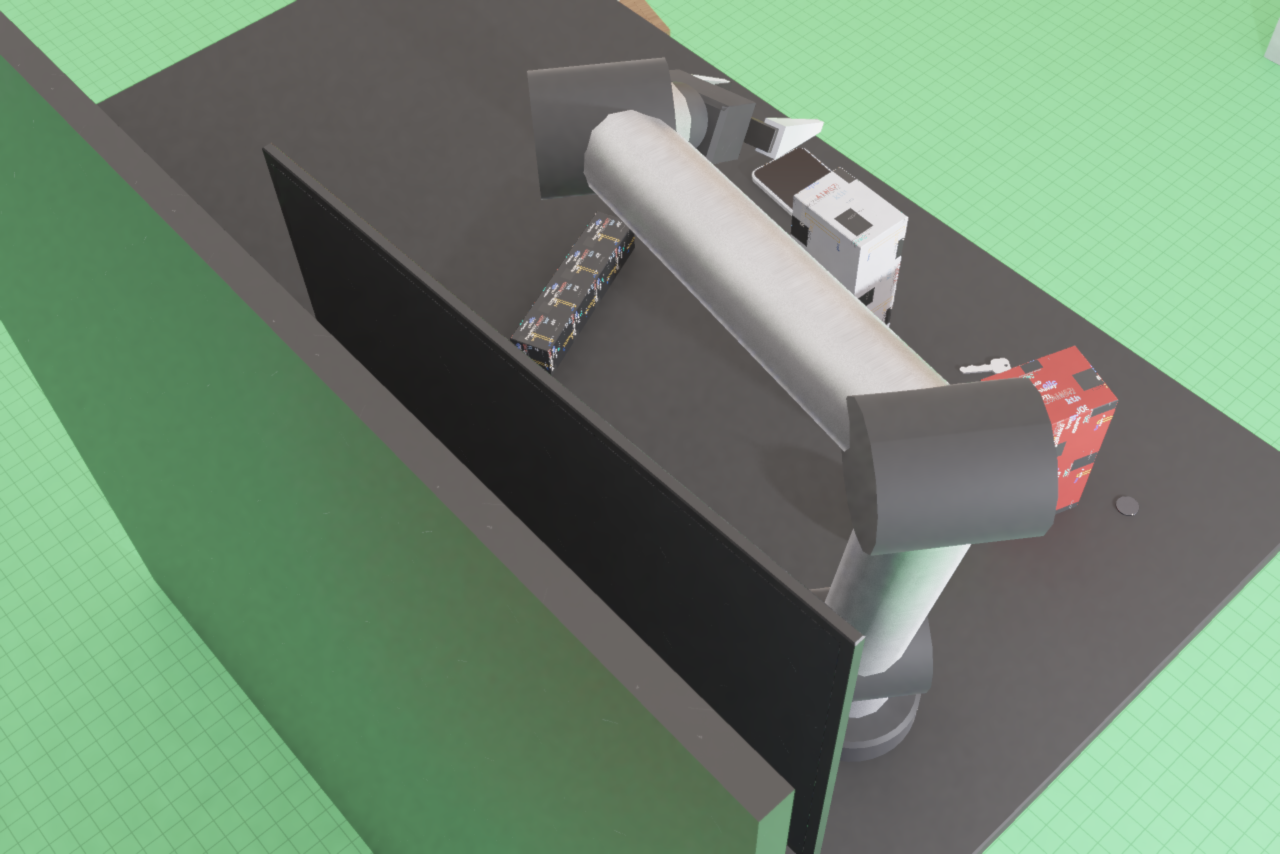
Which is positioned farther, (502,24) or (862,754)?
(502,24)

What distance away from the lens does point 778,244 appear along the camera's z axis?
0.899m

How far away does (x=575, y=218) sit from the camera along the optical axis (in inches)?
62.61

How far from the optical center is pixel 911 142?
9.673ft

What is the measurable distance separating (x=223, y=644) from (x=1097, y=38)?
226.6 cm

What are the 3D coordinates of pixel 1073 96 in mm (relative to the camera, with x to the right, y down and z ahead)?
(920, -701, 3019)

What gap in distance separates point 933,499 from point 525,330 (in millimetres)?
735

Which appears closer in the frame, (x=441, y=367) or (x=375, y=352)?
(x=441, y=367)

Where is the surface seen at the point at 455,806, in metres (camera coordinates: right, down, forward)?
(-0.152, 0.312, 1.169)

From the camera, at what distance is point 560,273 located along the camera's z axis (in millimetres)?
1486

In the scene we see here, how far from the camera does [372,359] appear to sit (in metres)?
1.060

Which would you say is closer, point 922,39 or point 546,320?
point 546,320

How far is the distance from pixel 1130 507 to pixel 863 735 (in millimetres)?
369

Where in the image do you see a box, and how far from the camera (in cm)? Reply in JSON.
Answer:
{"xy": [574, 291], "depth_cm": 147.1}

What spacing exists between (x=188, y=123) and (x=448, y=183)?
13.39 inches

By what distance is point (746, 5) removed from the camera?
323.3cm

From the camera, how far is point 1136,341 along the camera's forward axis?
2615 mm

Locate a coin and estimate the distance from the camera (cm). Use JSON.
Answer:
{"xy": [1127, 506], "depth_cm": 134.1}

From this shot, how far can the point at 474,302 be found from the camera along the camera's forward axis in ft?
4.985
